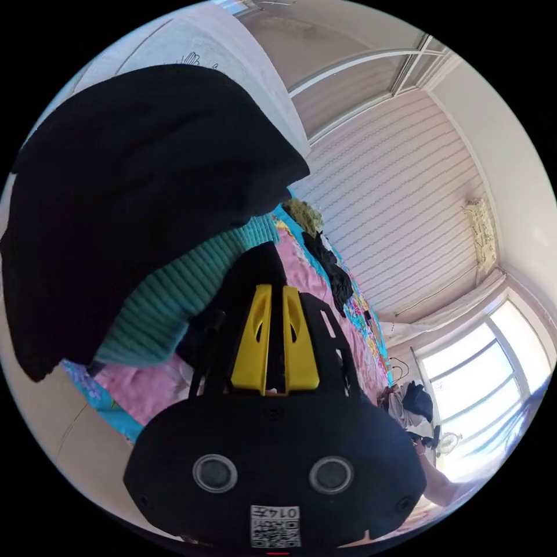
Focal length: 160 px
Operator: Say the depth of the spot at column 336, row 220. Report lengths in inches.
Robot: 66.4 in
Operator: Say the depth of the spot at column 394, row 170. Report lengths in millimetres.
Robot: 1233 mm
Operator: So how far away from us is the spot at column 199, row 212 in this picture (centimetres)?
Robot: 11.6 cm
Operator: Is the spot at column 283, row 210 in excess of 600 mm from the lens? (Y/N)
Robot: Y
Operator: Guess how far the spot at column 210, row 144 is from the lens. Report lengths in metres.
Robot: 0.111 m
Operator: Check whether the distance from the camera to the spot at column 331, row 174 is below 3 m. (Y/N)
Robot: Y
